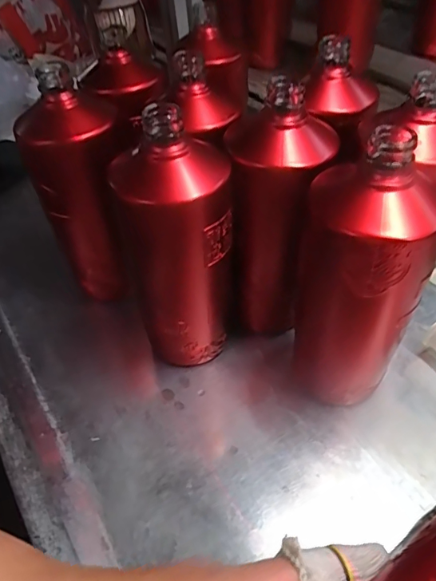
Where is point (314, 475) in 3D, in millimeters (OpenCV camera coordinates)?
(72, 139, 338)

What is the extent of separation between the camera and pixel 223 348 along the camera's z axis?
422mm

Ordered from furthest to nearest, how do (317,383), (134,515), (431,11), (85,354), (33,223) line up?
(431,11), (33,223), (85,354), (317,383), (134,515)

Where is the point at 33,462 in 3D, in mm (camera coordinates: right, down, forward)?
(-141, 132, 344)

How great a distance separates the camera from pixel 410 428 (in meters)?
0.367

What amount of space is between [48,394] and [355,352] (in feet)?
0.870

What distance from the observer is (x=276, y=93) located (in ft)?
1.038

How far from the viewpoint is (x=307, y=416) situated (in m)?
0.370

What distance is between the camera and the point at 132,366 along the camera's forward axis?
411mm

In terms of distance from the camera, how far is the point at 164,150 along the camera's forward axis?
0.284 metres

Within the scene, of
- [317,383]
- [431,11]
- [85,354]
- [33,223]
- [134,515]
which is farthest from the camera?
[431,11]

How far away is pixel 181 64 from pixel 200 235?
170 mm

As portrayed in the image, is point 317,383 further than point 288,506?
Yes

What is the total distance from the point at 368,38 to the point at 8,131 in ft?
1.922

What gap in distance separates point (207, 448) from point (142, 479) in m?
0.054

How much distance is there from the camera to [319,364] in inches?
14.17

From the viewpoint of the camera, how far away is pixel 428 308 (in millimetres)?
449

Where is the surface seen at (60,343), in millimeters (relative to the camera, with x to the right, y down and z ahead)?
(-157, 53, 448)

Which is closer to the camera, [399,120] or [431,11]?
[399,120]

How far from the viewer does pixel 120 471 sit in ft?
1.131

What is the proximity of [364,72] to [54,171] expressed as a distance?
1.761ft

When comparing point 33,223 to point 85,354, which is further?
point 33,223

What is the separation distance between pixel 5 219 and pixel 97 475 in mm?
391
